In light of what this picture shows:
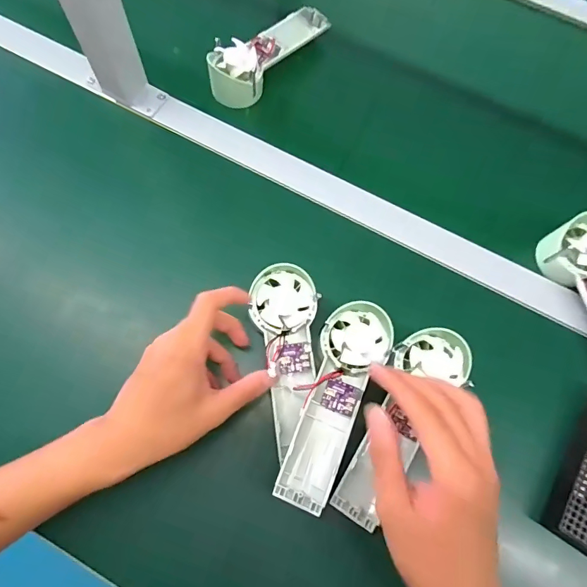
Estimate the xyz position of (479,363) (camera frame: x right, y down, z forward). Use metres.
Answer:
(0.215, 0.081, 0.477)

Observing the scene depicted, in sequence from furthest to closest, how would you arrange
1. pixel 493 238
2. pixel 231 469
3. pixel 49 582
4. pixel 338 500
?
1. pixel 49 582
2. pixel 493 238
3. pixel 231 469
4. pixel 338 500

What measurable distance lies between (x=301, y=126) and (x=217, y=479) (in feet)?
1.407

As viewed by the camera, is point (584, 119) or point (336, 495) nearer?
point (336, 495)

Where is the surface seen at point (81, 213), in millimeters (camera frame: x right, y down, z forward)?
(-415, -157, 765)

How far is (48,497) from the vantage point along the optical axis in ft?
0.900

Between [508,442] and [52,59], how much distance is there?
1.414 metres

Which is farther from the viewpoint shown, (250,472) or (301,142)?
(301,142)

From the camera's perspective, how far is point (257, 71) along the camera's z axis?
0.457 m

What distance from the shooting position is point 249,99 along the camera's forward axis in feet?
1.564

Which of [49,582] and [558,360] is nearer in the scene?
[558,360]

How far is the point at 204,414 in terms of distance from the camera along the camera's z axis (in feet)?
0.987

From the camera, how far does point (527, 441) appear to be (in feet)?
1.376

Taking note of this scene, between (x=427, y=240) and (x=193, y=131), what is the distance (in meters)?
0.322

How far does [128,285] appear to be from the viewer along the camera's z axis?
862 mm

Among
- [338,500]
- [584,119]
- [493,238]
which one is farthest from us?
[584,119]

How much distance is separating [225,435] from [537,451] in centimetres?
30.9

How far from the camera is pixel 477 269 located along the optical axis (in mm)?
493

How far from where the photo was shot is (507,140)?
49.1cm

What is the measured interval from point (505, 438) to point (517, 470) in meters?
0.034

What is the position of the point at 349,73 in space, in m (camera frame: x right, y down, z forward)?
(0.073, -0.291, 0.526)

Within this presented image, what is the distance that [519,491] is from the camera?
40.0 centimetres

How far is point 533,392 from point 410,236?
8.85 inches
